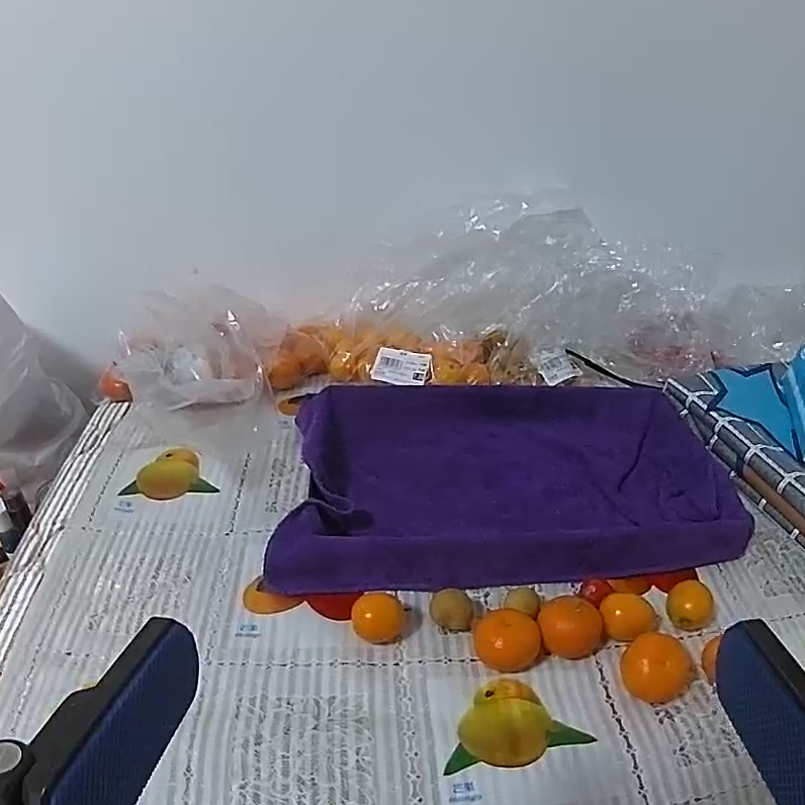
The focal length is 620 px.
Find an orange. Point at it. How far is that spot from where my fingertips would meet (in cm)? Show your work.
Where the fingertips would meet: pixel (457, 608), depth ≈ 13.1 cm
Orange: pixel (506, 636), depth ≈ 35.4 cm
Forward = object depth - fingertip depth = 35.4 - 13.1 = 22.3 cm
Right of the fingertips ≈ 2.8 cm
Down from the fingertips ≈ 7.7 cm
Straight-line distance = √(forward² + right² + down²) = √(22.3² + 2.8² + 7.7²) = 23.8 cm
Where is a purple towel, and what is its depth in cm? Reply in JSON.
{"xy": [432, 485], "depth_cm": 50.0}
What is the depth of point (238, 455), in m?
0.523
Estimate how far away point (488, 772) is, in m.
0.301
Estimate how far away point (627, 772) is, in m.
0.302
